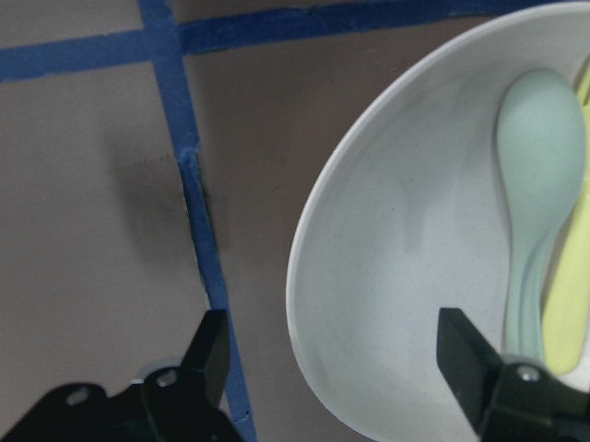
real distance the surface at (444, 415) to the surface at (543, 393) - 5.6 in
3D distance between the surface at (477, 181) and the surface at (453, 234) - 1.0 in
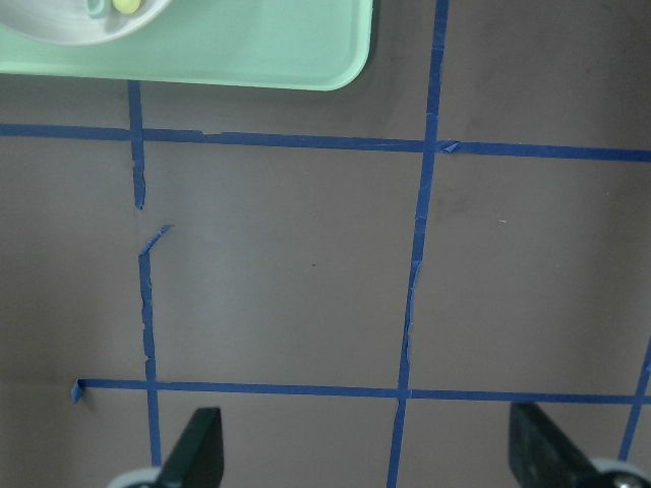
real distance the surface at (570, 401) to the surface at (238, 125) - 16.5 in
3D distance between the surface at (555, 392) and the surface at (145, 467) - 16.8 in
